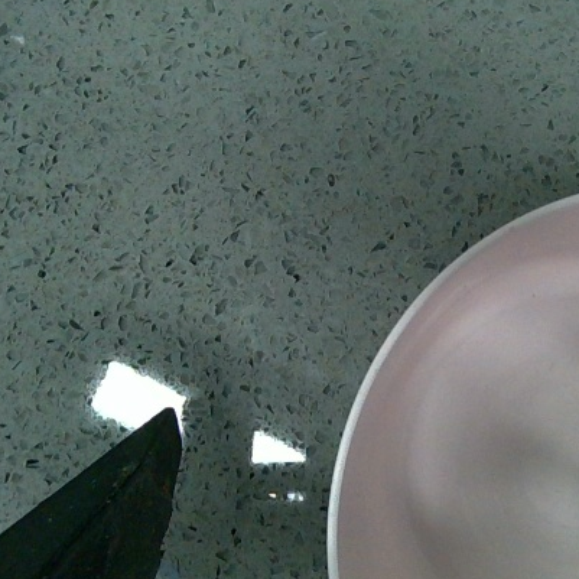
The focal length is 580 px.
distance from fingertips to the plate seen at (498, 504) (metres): 0.053
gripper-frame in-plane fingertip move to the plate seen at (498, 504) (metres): right: 0.026; down: 0.042
